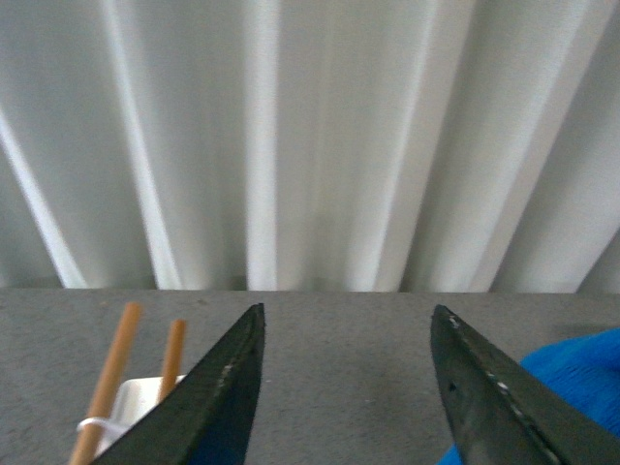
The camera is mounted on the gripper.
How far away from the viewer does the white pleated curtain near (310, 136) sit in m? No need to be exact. 0.48
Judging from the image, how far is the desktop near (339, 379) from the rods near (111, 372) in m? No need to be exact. 0.27
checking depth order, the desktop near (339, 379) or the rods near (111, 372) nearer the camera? rods
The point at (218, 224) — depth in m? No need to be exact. 0.56
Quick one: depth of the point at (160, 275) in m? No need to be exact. 0.59
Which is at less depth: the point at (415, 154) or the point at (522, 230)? point at (415, 154)
